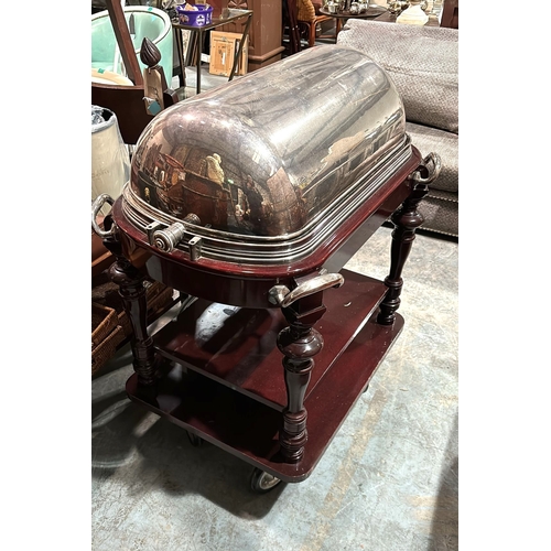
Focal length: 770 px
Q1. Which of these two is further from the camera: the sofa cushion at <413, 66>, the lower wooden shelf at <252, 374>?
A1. The sofa cushion.

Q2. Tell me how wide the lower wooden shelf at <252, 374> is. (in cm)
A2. Around 54 cm.

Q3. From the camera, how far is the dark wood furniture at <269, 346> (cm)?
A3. Around 235 cm.

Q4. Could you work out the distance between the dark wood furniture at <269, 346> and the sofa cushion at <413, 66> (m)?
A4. Around 1.60 m.

